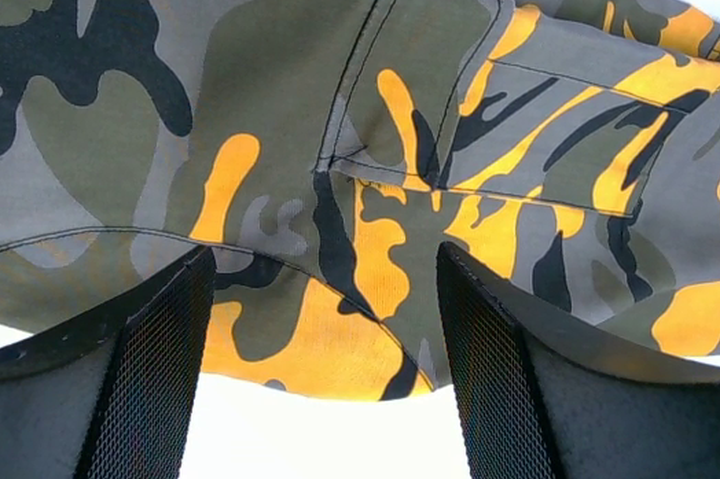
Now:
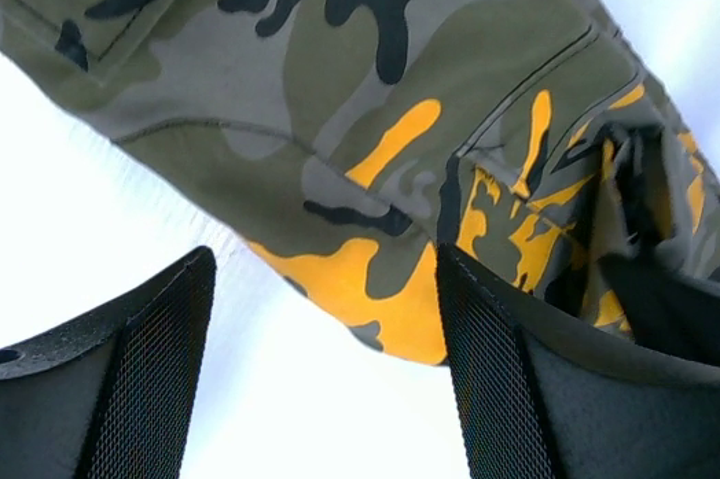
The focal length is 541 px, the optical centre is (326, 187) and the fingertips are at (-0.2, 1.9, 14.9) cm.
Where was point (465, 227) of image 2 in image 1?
[364, 243]
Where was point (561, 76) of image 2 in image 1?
[388, 50]
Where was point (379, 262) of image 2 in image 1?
[247, 323]
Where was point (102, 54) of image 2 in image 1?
out of view
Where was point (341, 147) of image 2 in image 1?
[170, 213]
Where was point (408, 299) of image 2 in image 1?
[305, 348]
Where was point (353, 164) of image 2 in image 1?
[191, 225]
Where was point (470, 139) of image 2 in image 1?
[323, 152]
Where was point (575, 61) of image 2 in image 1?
[391, 30]
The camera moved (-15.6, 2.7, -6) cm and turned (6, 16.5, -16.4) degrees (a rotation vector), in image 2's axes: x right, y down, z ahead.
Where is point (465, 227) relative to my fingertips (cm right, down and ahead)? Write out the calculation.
In image 1: (364, 243)
Lens distortion: small
With the camera's turn undone = (364, 243) rotated by (-6, -16.5, 16.4) degrees = (181, 289)
Disparity in x = 181 − 465 = -284 px
Pixels from centre = 181 − 326 = -145 px
Depth = (focal length × move right − pixels from centre × move ahead) ÷ disparity = (541 × (-15.6) − (-145) × (-6)) ÷ (-284) = (-8439.6 − 870) ÷ (-284) = -9309.6 ÷ (-284) = 32.8 cm
Right of the camera = (x − centre x) × depth ÷ focal length = (465 − 326) × 32.8 ÷ 541 = 8.4 cm
Down from the camera = (y − centre y) × depth ÷ focal length = (227 − 187) × 32.8 ÷ 541 = 2.4 cm
Offset = (right, down, depth) − fingertips = (8.4, 2.4, 32.8) − (-0.2, 1.9, 14.9) = (8.6, 0.5, 17.9) cm
Between the fingers? no
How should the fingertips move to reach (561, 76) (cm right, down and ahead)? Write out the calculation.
In image 1: (388, 50)
Lens distortion: small
With the camera's turn undone = (388, 50) rotated by (-6, -16.5, 16.4) degrees = (261, 109)
Disparity in x = 261 − 561 = -300 px
Pixels from centre = 261 − 326 = -65 px
Depth = (focal length × move right − pixels from centre × move ahead) ÷ disparity = (541 × (-15.6) − (-65) × (-6)) ÷ (-300) = (-8439.6 − 390) ÷ (-300) = -8829.6 ÷ (-300) = 29.4 cm
Right of the camera = (x − centre x) × depth ÷ focal length = (561 − 326) × 29.4 ÷ 541 = 12.8 cm
Down from the camera = (y − centre y) × depth ÷ focal length = (76 − 187) × 29.4 ÷ 541 = -6.0 cm
Offset = (right, down, depth) − fingertips = (12.8, -6.0, 29.4) − (-0.2, 1.9, 14.9) = (13.0, -7.9, 14.5) cm
Between the fingers? no
